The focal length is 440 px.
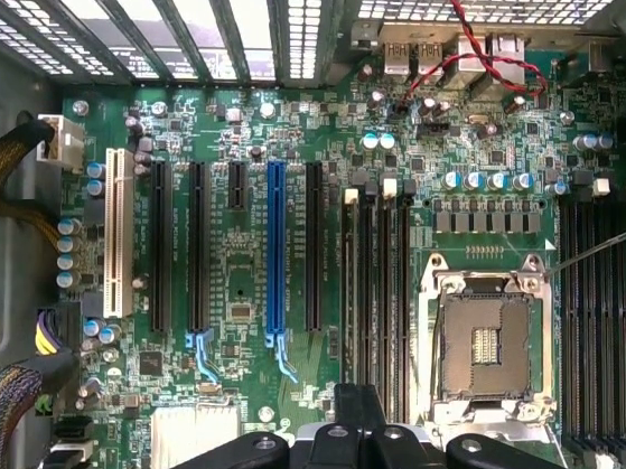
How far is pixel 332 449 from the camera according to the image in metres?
0.093

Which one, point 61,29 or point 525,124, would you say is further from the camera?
point 525,124

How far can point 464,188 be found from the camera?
246 mm

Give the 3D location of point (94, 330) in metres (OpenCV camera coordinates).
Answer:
(-0.112, 0.050, 0.228)

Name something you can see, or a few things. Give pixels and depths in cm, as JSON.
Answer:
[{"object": "empty processor socket", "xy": [488, 344], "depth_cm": 24.4}, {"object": "green motherboard", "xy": [244, 249], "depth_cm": 24.1}]

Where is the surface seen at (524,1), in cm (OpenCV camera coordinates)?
(9.4, -10.3, 19.1)

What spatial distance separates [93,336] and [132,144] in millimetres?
103

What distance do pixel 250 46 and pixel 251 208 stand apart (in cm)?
8.3

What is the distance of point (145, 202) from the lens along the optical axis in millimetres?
239

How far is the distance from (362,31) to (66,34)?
0.433 ft

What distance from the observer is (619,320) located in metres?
0.242

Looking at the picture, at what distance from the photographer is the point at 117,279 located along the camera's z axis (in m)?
0.222

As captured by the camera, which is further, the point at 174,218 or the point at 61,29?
the point at 174,218

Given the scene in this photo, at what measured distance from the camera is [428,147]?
0.807 feet

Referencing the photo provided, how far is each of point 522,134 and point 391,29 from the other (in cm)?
9.8

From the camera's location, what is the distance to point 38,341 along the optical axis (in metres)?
0.203

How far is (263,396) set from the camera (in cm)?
23.9
